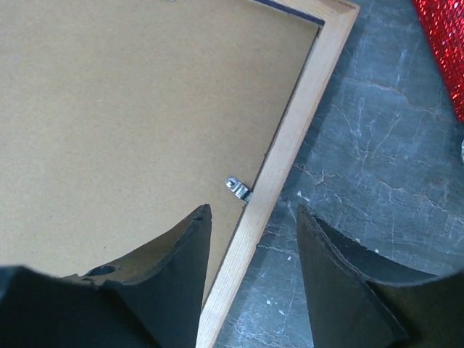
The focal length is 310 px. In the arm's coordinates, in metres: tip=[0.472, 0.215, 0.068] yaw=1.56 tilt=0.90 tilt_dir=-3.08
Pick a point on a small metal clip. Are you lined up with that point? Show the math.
Small metal clip: at (235, 185)
Going straight down, the gripper lands at: (260, 204)
Offset right in the picture ≈ -0.016 m
Offset up in the picture ≈ 0.011 m
Picture right, in the arm's axes = (cos(yaw), sin(yaw)) = (cos(1.56), sin(1.56)) = (0.011, 1.000)
Picture up, in the arm's axes = (-sin(yaw), cos(yaw)) = (-1.000, 0.011)
Move = offset right × picture right + offset up × picture up = -0.016 × (0.011, 1.000) + 0.011 × (-1.000, 0.011) = (-0.011, -0.016) m
Goal = tip + move = (0.472, 0.215) + (-0.011, -0.016) = (0.461, 0.199) m
Distance to move = √((-0.011)² + (-0.016)²) = 0.019 m
Lined up (within 0.02 m)? 0.019 < 0.02, so yes
